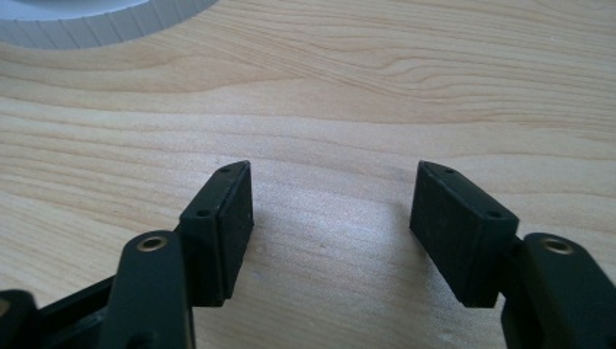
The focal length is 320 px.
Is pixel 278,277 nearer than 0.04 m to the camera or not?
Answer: no
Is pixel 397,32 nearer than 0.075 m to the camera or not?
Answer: no
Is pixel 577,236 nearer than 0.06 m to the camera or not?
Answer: no
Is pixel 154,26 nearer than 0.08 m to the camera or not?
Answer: no
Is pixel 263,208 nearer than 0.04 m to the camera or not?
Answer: no
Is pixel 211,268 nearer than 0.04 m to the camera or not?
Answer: no
